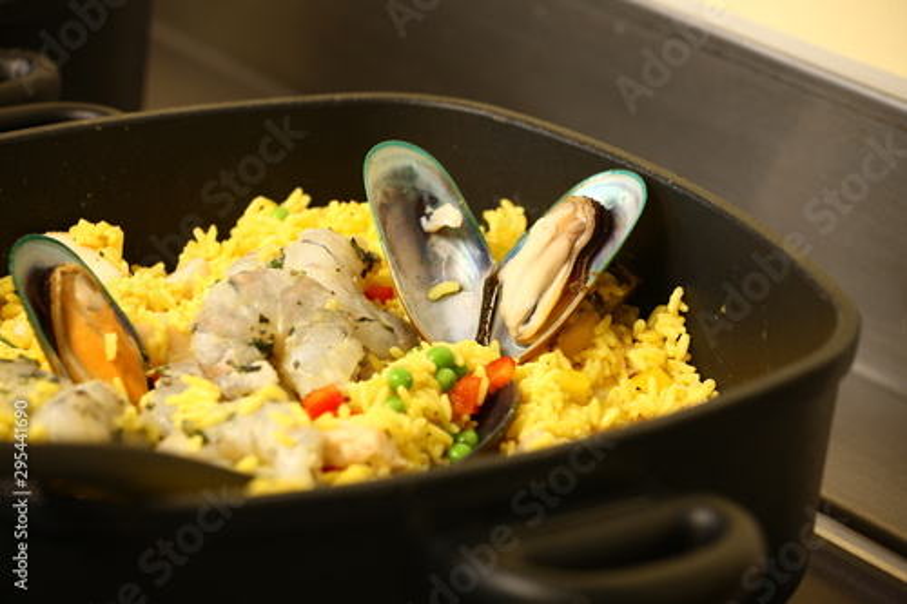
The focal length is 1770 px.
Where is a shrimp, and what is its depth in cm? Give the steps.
Pixel: (294, 320)
Edges: (193, 347), (394, 314)
Size in pixels = √((394 − 193)² + (347 − 314)²) = 204 px
Real size ≈ 7.9 cm
Distance from the camera = focal length × real size / size in pixels = 1770 × 7.9 / 204 = 68.5 cm
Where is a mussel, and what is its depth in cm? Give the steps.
Pixel: (467, 262)
Edges: (380, 233), (608, 262)
Size in pixels = √((608 − 380)² + (262 − 233)²) = 230 px
Real size ≈ 9.7 cm
Distance from the camera = focal length × real size / size in pixels = 1770 × 9.7 / 230 = 74.6 cm
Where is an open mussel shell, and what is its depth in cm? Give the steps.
Pixel: (429, 242)
Edges: (390, 142), (465, 338)
Size in pixels = √((465 − 390)² + (338 − 142)²) = 210 px
Real size ≈ 8.9 cm
Distance from the camera = focal length × real size / size in pixels = 1770 × 8.9 / 210 = 75.0 cm
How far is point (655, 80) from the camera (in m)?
0.90
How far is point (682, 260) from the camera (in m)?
0.74
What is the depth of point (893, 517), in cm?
75.4
